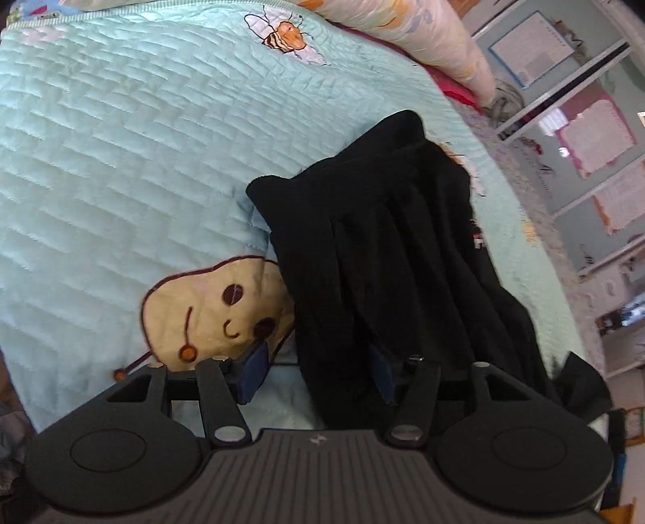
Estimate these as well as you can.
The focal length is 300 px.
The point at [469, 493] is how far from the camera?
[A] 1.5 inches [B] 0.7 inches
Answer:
A
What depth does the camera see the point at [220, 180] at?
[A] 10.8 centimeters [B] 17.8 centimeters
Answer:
B
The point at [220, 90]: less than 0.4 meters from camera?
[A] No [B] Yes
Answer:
B
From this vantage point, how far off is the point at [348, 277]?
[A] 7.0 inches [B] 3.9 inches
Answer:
A
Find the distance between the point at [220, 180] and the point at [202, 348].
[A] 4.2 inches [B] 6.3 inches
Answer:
A
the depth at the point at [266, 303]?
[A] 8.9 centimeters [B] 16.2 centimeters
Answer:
B
